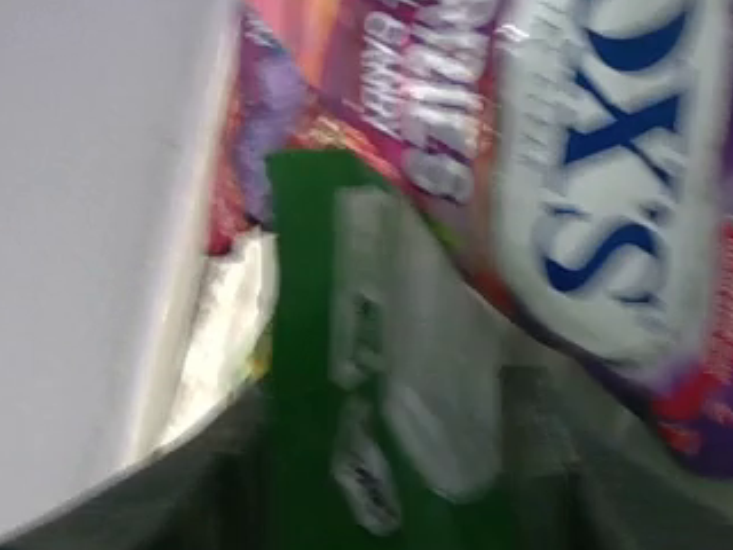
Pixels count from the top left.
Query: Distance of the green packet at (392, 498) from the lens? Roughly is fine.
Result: 11 cm or so.
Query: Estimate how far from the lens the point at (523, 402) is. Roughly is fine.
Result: It's 12 cm away.
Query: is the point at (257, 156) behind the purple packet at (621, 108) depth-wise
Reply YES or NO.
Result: YES
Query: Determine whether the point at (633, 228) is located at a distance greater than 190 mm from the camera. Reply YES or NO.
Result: NO
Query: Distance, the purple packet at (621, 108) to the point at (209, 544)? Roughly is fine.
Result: About 9 cm, straight-line.
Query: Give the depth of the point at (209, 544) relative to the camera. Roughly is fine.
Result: About 8 cm.
